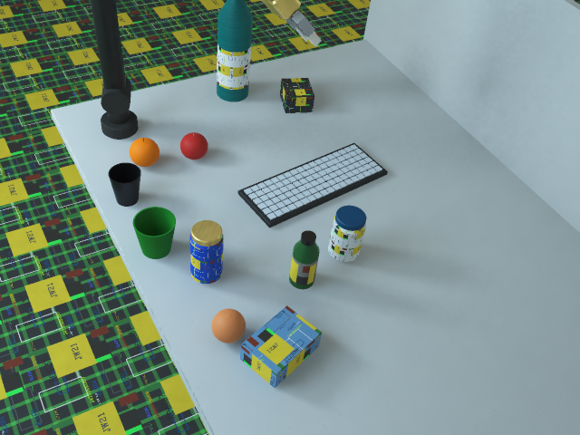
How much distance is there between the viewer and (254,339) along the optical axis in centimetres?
125.7

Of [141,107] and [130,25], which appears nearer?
[141,107]

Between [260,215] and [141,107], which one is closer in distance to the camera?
[260,215]

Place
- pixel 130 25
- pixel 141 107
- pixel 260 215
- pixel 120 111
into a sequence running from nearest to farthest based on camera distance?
pixel 260 215 < pixel 120 111 < pixel 141 107 < pixel 130 25

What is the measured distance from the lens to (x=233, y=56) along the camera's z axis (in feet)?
5.75

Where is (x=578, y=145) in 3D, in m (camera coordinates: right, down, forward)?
(0.654, -0.163, 1.541)

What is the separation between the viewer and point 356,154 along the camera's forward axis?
5.630 ft

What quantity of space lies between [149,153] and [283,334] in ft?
1.92

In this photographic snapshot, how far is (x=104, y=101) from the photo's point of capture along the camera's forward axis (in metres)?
1.62

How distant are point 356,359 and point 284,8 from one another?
2.521 feet

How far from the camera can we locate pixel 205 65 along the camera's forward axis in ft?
11.91

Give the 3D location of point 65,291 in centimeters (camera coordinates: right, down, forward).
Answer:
(-82.7, 27.2, 250.5)

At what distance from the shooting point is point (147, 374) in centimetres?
229.3

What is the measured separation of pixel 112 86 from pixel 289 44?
2.39m

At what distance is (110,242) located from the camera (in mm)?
2692

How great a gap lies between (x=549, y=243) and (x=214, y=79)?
0.99m

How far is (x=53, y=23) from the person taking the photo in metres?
3.79
